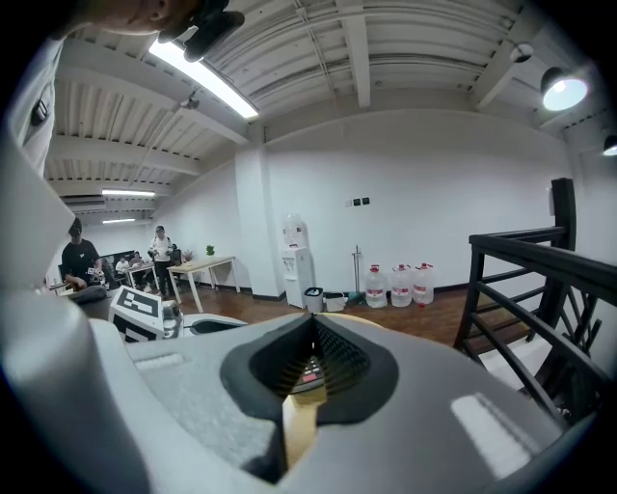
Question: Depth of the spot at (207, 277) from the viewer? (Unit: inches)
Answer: 116.2 inches.

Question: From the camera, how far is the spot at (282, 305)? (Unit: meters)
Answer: 2.011 meters.

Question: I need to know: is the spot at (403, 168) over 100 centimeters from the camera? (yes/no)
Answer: Yes.

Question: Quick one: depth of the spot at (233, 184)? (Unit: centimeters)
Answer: 228.9 centimeters.

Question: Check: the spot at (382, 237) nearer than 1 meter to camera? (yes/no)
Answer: No.

